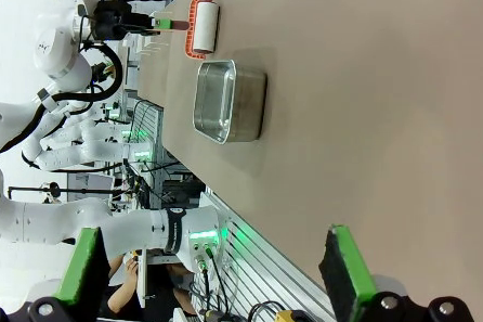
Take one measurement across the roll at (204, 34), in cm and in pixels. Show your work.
Physical size ≈ 10.9 cm
Edge pixels: (202, 53), (208, 2)
Apparent size = √((208 − 202)² + (53 − 2)²) = 51 px
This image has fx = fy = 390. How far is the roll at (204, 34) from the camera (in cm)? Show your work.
Distance = focal length × physical size / apparent size = 390 × 10.9 / 51 = 83.4 cm
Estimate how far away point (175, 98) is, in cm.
108.8
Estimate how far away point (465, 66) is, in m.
0.264
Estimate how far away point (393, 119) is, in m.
0.339
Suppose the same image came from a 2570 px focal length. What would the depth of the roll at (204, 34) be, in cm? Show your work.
Distance = focal length × physical size / apparent size = 2570 × 10.9 / 51 = 549.3 cm
